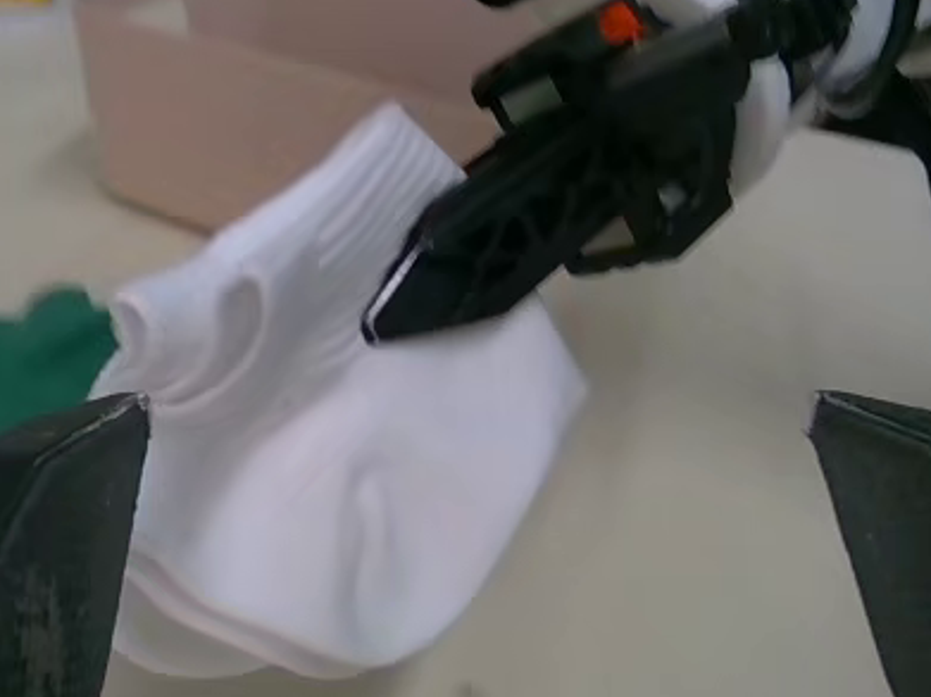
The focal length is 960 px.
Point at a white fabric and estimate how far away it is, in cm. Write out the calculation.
Location: (339, 486)
Edge pixels: (185, 262), (442, 631)
Size in the image = sqrt((442 - 185)**2 + (631 - 262)**2) = 450 px
Physical size ~ 8.1 cm
Depth = focal length * physical size / size in the image = 960 * 8.1 / 450 = 17.3 cm
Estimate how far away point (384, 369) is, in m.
0.191
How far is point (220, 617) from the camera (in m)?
0.153
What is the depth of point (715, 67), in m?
0.197
